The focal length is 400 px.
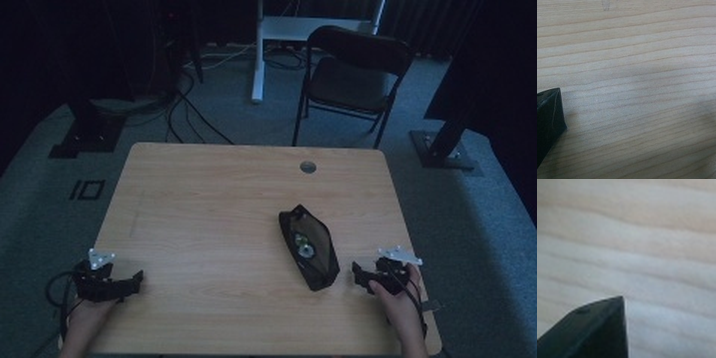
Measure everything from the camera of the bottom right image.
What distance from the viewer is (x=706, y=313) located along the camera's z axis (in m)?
0.12

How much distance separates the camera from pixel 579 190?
160 mm

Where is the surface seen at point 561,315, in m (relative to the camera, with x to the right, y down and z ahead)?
(-0.019, 0.014, 0.131)

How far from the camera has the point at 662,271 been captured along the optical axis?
13.0 cm

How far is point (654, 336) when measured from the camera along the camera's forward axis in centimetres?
11.8

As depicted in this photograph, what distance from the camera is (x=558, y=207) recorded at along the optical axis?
0.517ft

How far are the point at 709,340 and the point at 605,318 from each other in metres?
0.04

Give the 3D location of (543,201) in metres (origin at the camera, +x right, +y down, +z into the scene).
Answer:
(-0.028, -0.024, 0.162)

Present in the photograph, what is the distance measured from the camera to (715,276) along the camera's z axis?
0.12 m

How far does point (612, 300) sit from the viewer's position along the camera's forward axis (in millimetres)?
94

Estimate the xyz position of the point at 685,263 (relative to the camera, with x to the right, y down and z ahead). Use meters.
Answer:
(0.019, -0.002, 0.129)

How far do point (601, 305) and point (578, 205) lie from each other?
0.07m

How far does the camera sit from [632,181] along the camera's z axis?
0.513 ft

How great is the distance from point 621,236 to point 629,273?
0.02 m

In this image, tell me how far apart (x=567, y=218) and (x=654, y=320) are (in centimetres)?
5.4

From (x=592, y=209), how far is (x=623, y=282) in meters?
0.04

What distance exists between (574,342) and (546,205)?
9.3cm

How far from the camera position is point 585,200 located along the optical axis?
15.7 cm

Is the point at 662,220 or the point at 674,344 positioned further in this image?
the point at 662,220
